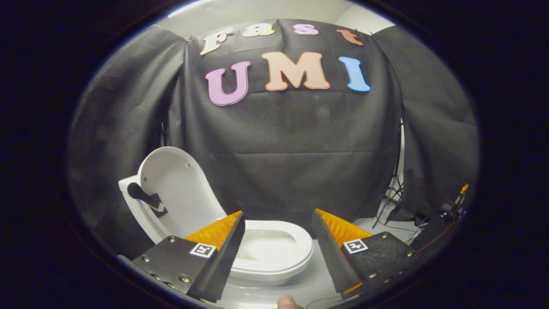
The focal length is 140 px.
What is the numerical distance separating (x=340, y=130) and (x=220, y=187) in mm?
813

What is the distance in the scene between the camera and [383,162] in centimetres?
70.3

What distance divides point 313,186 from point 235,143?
0.519 meters

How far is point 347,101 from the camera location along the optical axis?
65.6 centimetres

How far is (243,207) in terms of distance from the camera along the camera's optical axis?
2.755 ft

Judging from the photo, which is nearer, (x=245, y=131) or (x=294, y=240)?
(x=294, y=240)

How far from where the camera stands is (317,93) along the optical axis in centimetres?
66.8

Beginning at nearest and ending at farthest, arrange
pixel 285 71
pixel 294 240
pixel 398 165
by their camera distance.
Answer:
pixel 294 240, pixel 285 71, pixel 398 165

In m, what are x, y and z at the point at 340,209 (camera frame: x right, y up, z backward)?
(0.390, -0.356, -0.770)

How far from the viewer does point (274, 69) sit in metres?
0.647

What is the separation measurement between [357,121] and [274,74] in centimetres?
55.6

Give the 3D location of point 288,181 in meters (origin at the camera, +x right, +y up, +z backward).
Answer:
(0.060, -0.135, -0.769)

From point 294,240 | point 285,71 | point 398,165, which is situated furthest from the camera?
point 398,165

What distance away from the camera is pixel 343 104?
0.663m

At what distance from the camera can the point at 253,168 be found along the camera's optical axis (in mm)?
780

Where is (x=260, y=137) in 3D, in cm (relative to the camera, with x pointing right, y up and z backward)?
(-9.2, 13.9, -74.7)

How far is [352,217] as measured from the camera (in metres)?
0.791

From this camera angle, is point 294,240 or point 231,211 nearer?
point 294,240

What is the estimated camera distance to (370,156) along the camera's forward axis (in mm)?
688

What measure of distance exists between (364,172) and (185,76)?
4.692ft

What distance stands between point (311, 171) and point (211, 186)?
637mm

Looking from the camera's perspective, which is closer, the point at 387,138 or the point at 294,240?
the point at 294,240

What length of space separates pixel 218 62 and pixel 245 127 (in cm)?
59.9
